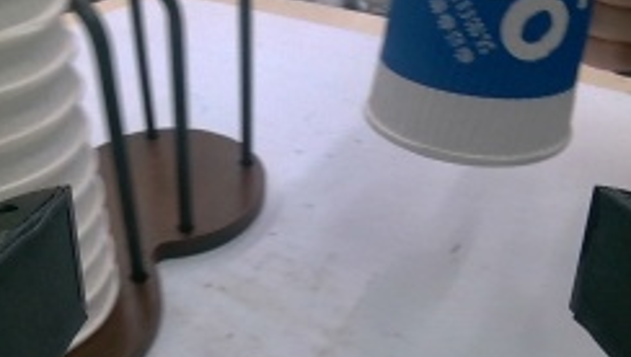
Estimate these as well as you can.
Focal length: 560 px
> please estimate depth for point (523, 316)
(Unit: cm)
Around 25.5 cm
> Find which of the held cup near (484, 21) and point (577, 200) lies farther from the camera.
Point (577, 200)
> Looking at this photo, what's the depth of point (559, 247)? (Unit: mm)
Around 300 mm
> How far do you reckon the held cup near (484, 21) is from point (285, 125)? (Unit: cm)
Around 21.5 cm
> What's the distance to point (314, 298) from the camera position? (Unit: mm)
Around 253 mm
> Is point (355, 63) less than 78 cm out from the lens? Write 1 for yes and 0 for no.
1
